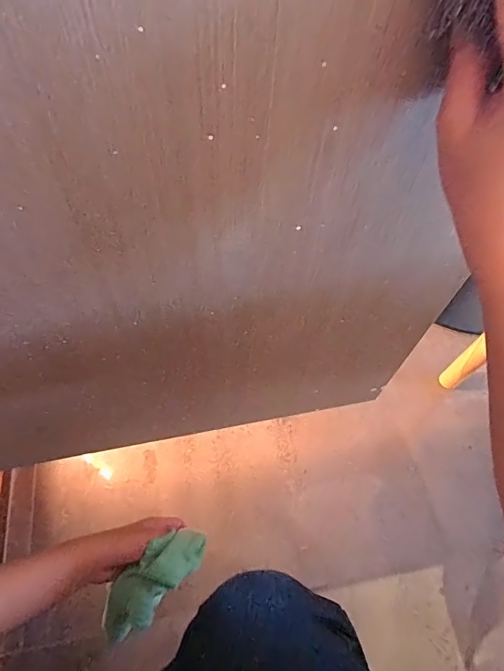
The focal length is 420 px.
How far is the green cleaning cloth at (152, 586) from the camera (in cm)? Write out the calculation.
Endpoints: (199, 532), (108, 641)
Real span ≈ 17.1 cm
Apparent span = √((199 - 108)² + (641 - 532)²) = 142 px
Depth = focal length × real span / apparent span = 420 × 17.1 / 142 = 50.6 cm
